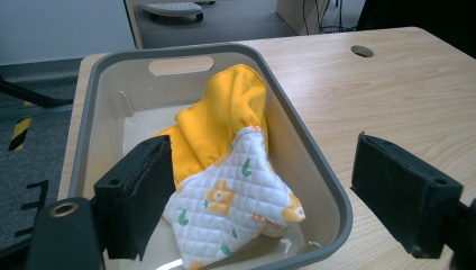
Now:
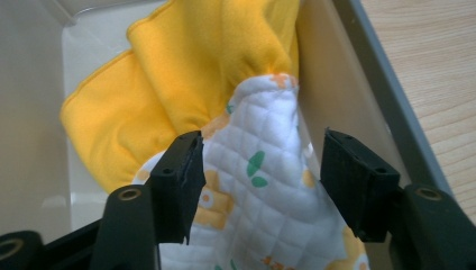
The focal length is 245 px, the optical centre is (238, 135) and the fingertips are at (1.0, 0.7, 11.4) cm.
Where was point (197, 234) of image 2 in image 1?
[211, 220]
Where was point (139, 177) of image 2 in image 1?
[177, 190]
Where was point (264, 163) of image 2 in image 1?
[250, 163]
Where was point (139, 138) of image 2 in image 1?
[179, 169]
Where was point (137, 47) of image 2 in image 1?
[180, 123]
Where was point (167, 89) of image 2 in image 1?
[197, 142]
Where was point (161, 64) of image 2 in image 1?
[194, 130]
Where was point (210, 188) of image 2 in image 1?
[221, 189]
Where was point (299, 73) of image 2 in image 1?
[268, 140]
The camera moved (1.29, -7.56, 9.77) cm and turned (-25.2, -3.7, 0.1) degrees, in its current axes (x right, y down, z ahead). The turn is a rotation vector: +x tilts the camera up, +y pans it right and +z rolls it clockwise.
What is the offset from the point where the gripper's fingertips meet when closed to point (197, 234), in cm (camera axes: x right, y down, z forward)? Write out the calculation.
Match in image 1: (211, 220)
Lens distortion: small
Without the rotation = (211, 220) rotated by (25.2, 3.7, -0.1) degrees = (228, 109)
Parallax in y = 109 - 234 = -125 px
Pixels from centre = 109 - 135 = -26 px
Depth = (focal length * move down - pixels from centre * move ahead) / parallax = (245 * (-7.56) - (-26) * 9.77) / (-125) = (-1852.2 - (-254.02)) / (-125) = -1598.18 / (-125) = 12.8 cm
Right of the camera = (x - centre x) * depth / focal length = (197 - 238) * 12.8 / 245 = -2.1 cm
Down from the camera = (y - centre y) * depth / focal length = (234 - 135) * 12.8 / 245 = 5.2 cm
From the fingertips = (right, down, depth) - fingertips = (-2.1, 5.2, 12.8) - (1.0, 0.7, 11.4) = (-3.1, 4.5, 1.4) cm
If I closed now, would that point be between the fingertips? no
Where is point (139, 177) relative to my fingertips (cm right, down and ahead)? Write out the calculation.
Match in image 1: (177, 190)
Lens distortion: small
Without the rotation = (177, 190) rotated by (25.2, 3.7, -0.1) degrees = (194, 81)
Parallax in y = 81 - 177 = -96 px
Pixels from centre = 81 - 135 = -54 px
Depth = (focal length * move down - pixels from centre * move ahead) / parallax = (245 * (-7.56) - (-54) * 9.77) / (-96) = (-1852.2 - (-527.58)) / (-96) = -1324.62 / (-96) = 13.8 cm
Right of the camera = (x - centre x) * depth / focal length = (139 - 238) * 13.8 / 245 = -5.6 cm
Down from the camera = (y - centre y) * depth / focal length = (177 - 135) * 13.8 / 245 = 2.4 cm
From the fingertips = (right, down, depth) - fingertips = (-5.6, 2.4, 13.8) - (1.0, 0.7, 11.4) = (-6.6, 1.7, 2.4) cm
If I closed now, would that point be between the fingertips? no
